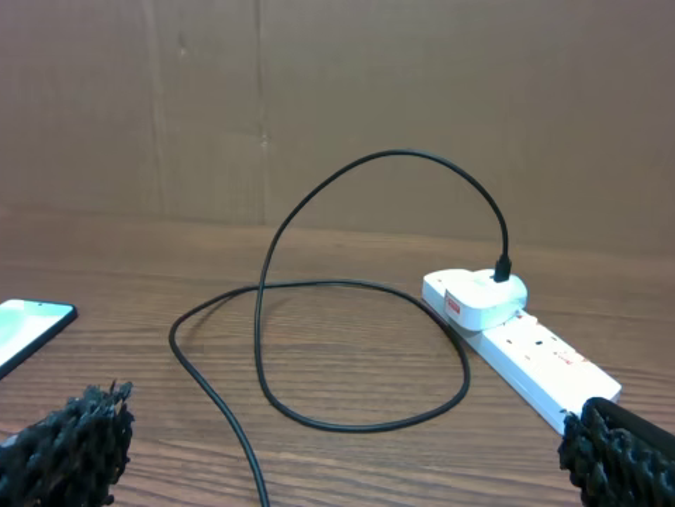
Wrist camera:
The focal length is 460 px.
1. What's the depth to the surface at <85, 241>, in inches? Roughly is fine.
23 in.
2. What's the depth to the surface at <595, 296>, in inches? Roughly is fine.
19 in.
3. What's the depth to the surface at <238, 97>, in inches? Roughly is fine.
23 in.
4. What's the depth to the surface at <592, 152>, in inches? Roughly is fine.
22 in.
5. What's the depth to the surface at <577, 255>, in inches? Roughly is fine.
23 in.
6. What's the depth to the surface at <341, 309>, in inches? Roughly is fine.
18 in.
